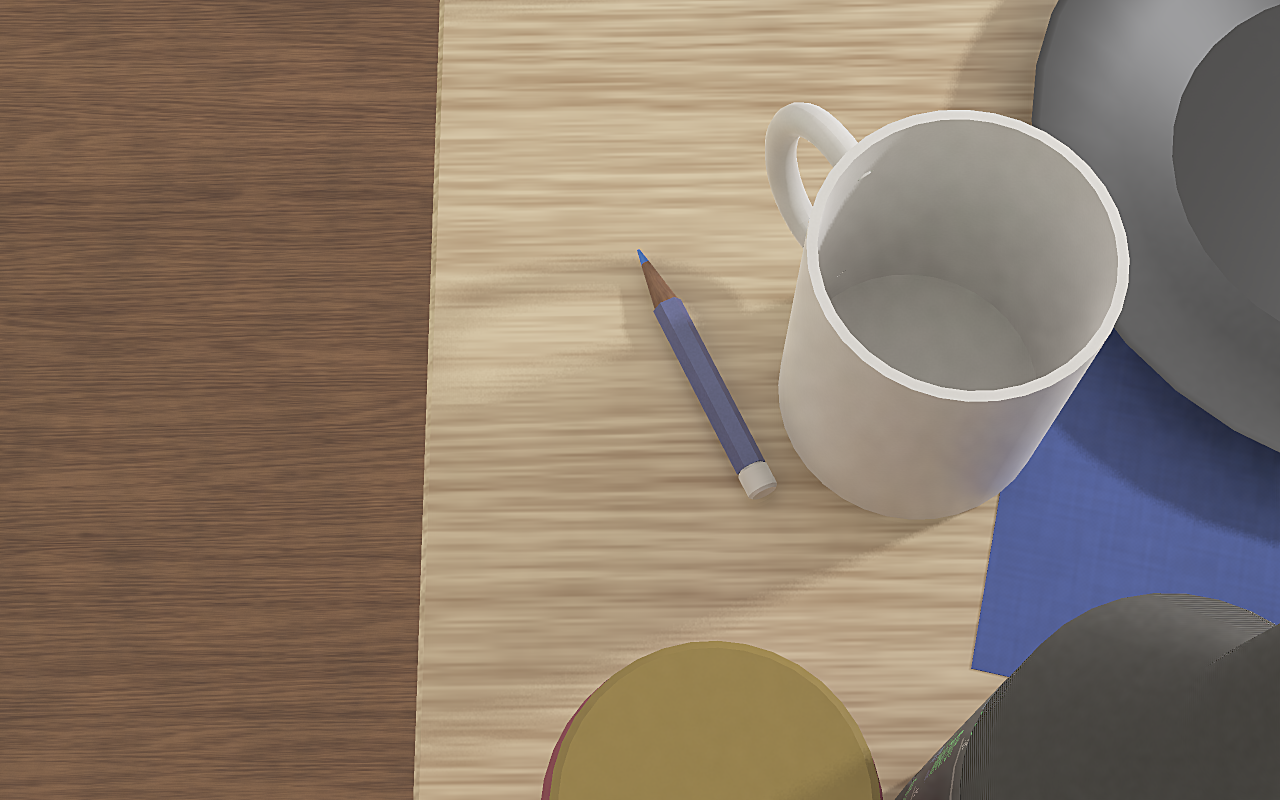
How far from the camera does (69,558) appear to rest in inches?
59.98

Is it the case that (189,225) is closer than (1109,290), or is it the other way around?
(1109,290)

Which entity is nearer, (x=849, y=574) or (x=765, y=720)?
(x=765, y=720)

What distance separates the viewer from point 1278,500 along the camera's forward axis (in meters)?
0.554

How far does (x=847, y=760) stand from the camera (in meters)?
0.377

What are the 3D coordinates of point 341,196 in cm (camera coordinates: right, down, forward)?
(-28.1, -19.1, 164.7)

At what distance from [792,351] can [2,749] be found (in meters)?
1.152

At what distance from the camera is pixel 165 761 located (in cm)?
146.2

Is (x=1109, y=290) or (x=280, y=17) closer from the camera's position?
(x=1109, y=290)

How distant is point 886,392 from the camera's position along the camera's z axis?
46.4 centimetres

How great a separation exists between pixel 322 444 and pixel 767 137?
3.565 feet

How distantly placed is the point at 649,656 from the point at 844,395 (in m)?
0.127

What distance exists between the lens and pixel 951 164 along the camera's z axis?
50.6 cm

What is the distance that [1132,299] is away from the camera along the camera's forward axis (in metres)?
0.558

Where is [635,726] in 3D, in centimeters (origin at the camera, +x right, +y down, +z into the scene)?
(-0.1, 7.1, 38.0)

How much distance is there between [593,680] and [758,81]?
217mm

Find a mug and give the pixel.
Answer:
(939, 300)

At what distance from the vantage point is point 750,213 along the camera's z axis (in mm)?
590
